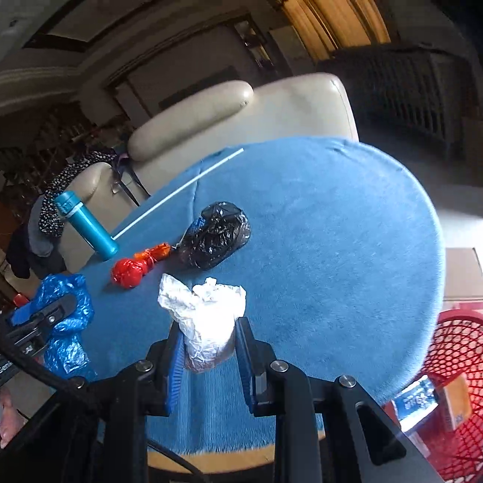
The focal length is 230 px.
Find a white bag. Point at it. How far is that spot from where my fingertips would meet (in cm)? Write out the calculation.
Where the fingertips would meet: pixel (210, 325), depth ~ 12.9 cm
White bag: pixel (204, 316), depth ~ 11.3 cm
Forward = object depth - fingertip depth = 11.3 - 12.9 = -1.6 cm
Right of the fingertips ~ -0.3 cm
Down from the fingertips ~ -0.9 cm
Straight-line distance = sqrt(forward**2 + right**2 + down**2) = sqrt((-1.6)**2 + (-0.3)**2 + (-0.9)**2) = 1.9 cm
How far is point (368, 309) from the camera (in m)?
0.184
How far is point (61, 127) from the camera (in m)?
2.830
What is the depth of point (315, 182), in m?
0.375
